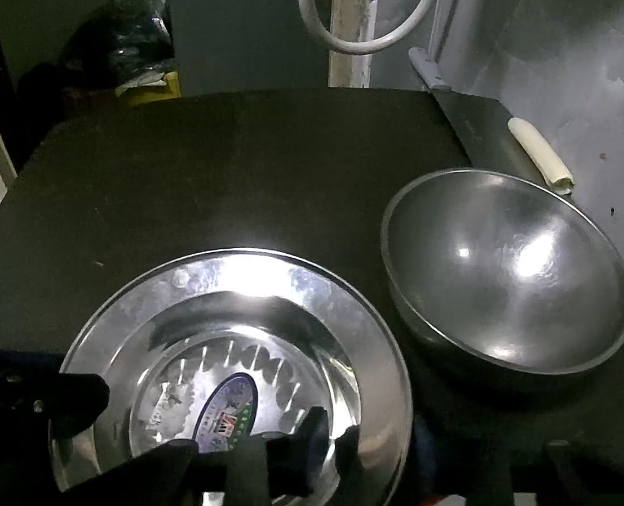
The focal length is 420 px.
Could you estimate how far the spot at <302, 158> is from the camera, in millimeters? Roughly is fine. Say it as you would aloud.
three hundred ten millimetres
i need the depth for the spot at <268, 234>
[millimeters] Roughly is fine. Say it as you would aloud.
two hundred fifty-three millimetres
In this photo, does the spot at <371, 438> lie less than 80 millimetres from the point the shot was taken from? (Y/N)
N
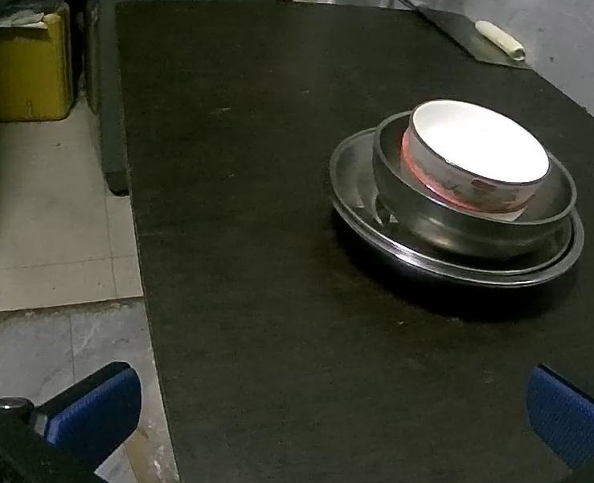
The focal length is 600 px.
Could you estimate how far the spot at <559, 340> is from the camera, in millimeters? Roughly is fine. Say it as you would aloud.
three hundred twelve millimetres
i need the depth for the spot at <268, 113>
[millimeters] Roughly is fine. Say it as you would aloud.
four hundred seventy-nine millimetres
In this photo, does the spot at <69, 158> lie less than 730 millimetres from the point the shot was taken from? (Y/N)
N
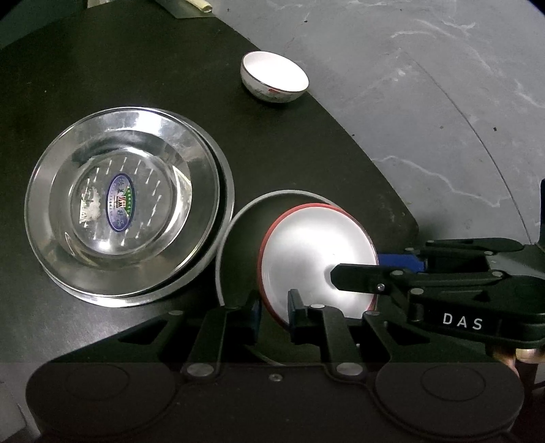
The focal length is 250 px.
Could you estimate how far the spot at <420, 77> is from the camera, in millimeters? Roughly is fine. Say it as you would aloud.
two hundred twelve millimetres
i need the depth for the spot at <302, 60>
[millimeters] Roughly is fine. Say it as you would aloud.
three hundred one millimetres
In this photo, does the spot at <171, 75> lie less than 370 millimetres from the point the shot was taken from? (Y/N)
Y
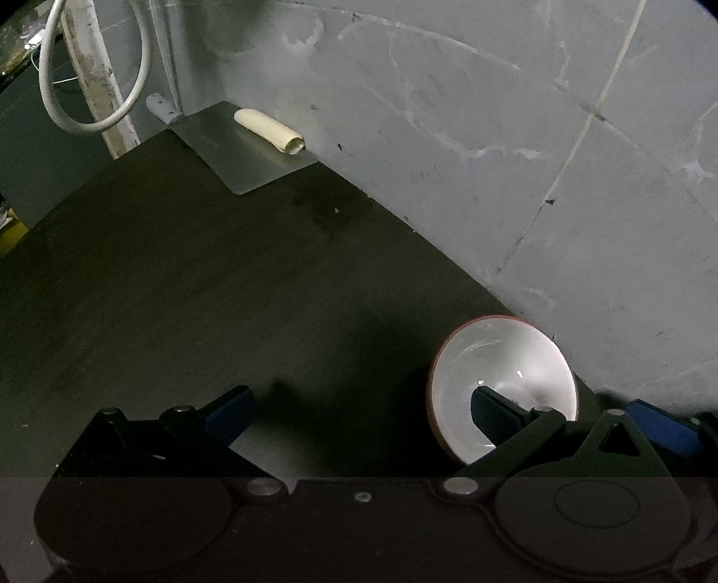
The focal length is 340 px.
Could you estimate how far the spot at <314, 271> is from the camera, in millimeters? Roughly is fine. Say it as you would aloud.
two hundred twenty millimetres
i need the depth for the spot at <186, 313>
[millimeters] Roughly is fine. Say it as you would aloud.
one hundred ninety-nine millimetres
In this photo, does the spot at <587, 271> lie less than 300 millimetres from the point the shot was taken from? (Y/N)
Y
